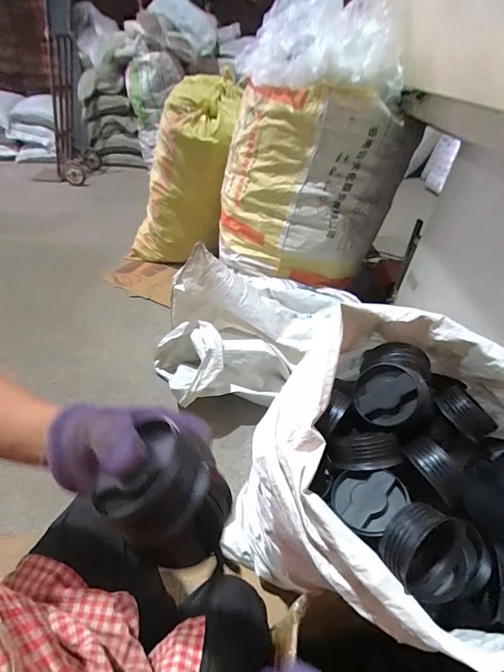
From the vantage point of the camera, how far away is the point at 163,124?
1.551m

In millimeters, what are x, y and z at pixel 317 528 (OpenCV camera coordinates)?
(62, 190, 339)

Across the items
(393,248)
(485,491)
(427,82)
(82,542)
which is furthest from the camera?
(393,248)

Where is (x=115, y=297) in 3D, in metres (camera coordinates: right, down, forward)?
(-0.666, -0.179, 1.684)

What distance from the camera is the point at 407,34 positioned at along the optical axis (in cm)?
96.8

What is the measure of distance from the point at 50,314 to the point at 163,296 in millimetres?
535

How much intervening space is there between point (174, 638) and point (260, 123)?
123.5 cm

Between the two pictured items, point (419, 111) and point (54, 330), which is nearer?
point (419, 111)

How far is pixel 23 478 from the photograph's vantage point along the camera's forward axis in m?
0.889

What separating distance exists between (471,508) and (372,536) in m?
0.151

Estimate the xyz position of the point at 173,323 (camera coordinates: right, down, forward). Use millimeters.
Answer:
(-286, -39, 1259)

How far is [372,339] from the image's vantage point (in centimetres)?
52.0

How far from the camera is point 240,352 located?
1042 millimetres

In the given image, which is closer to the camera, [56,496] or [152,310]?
[56,496]

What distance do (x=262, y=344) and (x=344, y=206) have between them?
48.9 cm

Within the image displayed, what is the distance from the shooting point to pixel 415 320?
1.462 ft

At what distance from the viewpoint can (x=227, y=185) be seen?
1.289 meters

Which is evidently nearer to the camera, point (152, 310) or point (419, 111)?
point (419, 111)

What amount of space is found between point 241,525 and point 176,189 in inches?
53.16

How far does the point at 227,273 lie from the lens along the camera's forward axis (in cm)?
102.0

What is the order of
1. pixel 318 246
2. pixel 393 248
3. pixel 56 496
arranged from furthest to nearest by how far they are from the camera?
1. pixel 393 248
2. pixel 318 246
3. pixel 56 496

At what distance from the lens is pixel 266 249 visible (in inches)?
50.04

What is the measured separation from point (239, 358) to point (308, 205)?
523mm
